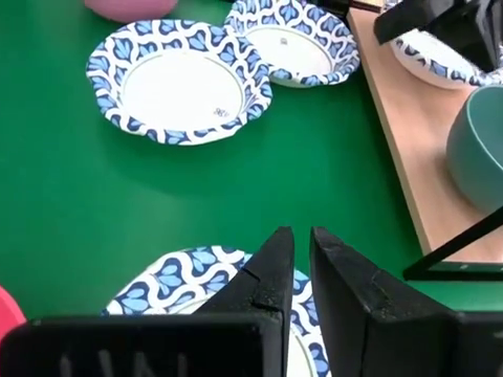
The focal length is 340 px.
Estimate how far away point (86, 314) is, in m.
0.247
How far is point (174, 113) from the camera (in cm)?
36.5
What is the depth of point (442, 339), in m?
0.039
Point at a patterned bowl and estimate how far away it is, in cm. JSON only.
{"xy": [178, 73], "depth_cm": 39.3}
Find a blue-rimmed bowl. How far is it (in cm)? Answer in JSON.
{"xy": [425, 56], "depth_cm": 39.4}
